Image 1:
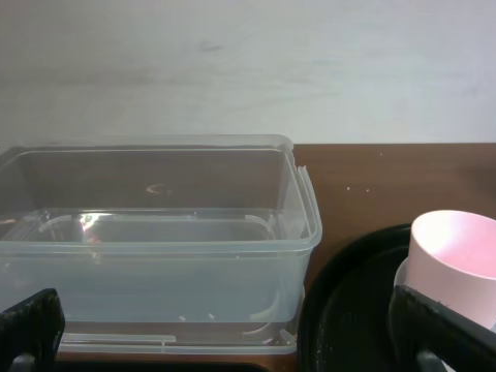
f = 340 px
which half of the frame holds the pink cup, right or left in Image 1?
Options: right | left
right
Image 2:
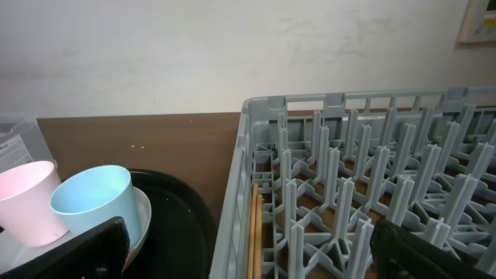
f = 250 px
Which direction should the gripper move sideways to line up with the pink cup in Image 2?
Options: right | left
left
